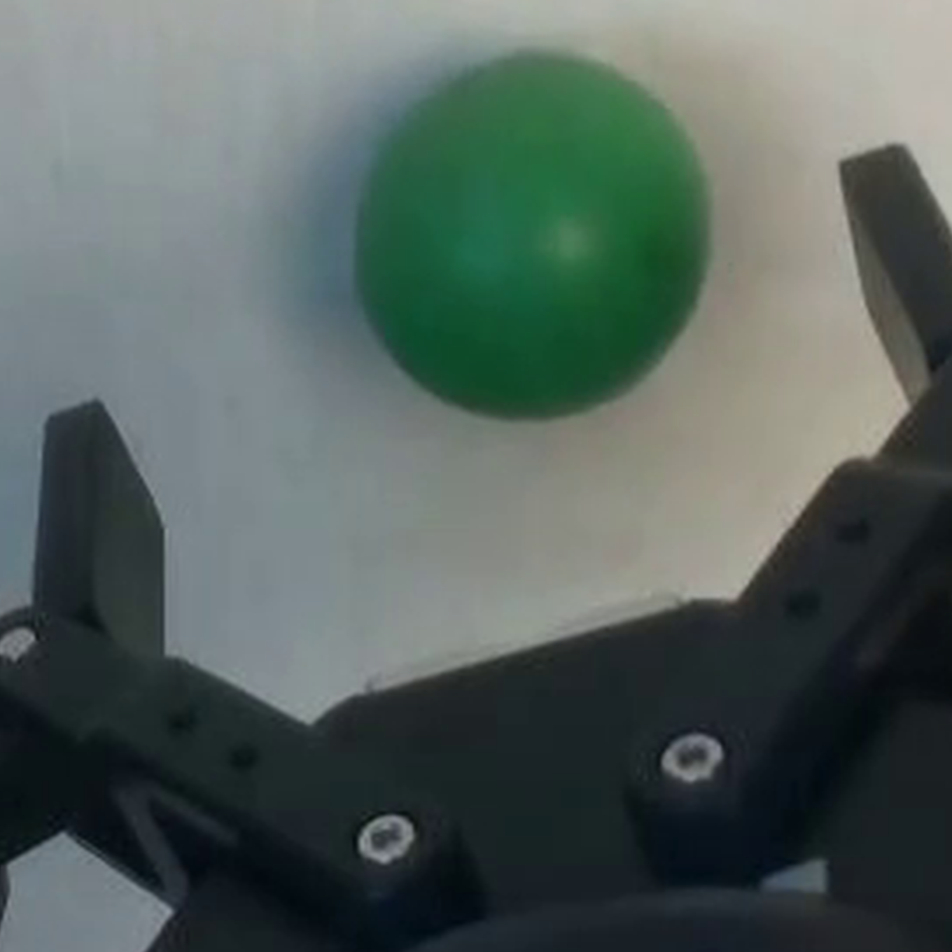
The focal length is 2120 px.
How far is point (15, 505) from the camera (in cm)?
31.9
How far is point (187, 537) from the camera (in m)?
0.321
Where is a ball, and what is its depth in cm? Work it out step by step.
Position in the image: (533, 229)
Edge pixels: (532, 50), (532, 418)
Apparent size = 418 − 50 = 368 px
Real size ≈ 4.3 cm
Distance from the camera = focal length × real size ÷ apparent size = 2120 × 4.3 ÷ 368 = 24.8 cm
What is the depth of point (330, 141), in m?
0.279
